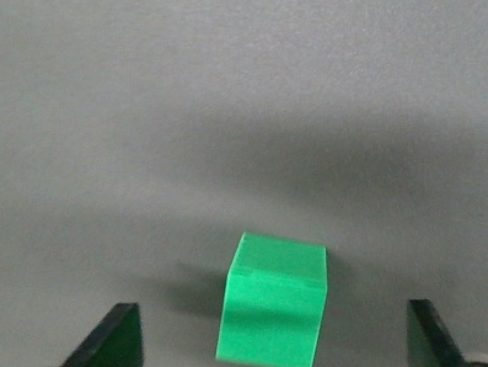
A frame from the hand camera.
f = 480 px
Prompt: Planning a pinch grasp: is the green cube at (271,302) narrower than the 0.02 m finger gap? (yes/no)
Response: no

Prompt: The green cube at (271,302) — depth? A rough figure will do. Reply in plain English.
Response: 0.16 m or so.

